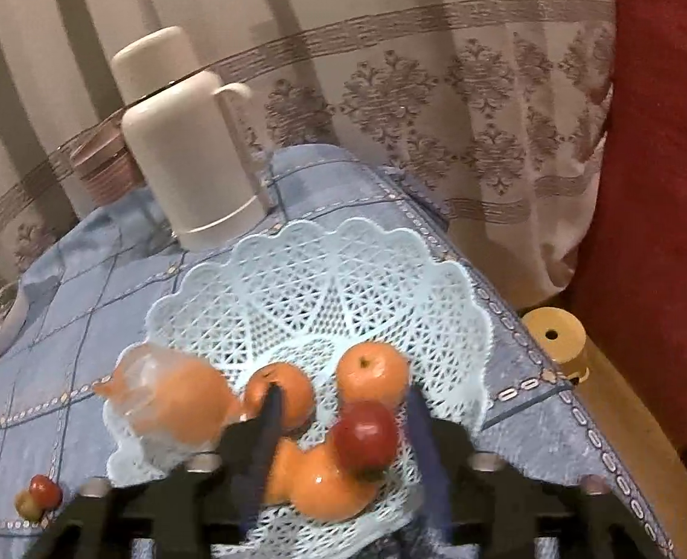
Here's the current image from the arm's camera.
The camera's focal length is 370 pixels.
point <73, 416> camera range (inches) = 9.9
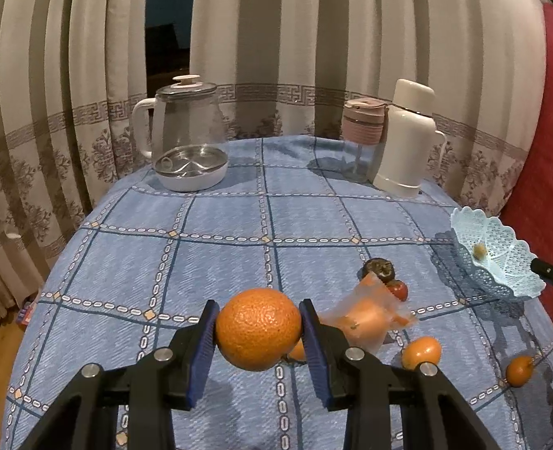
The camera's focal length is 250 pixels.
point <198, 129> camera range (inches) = 16.9
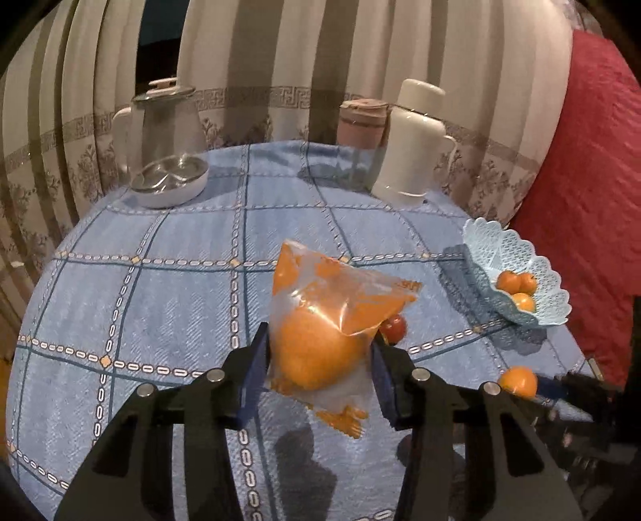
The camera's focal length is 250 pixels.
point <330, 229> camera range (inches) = 13.2
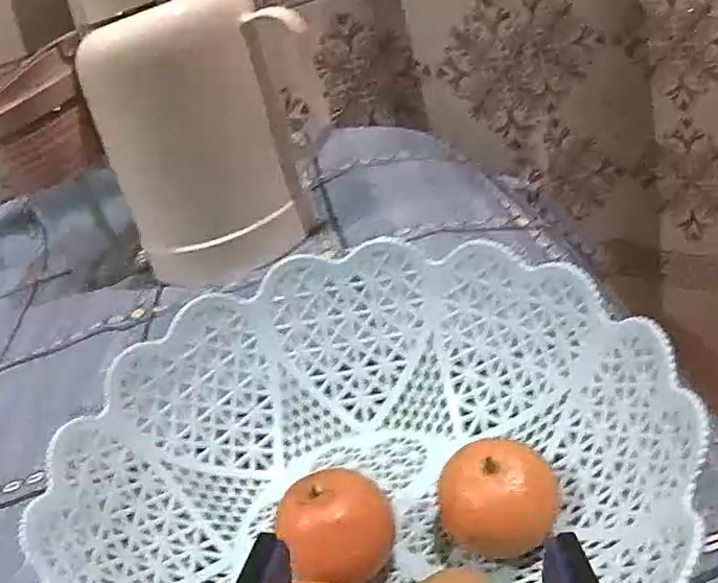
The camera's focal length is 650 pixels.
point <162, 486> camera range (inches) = 9.2
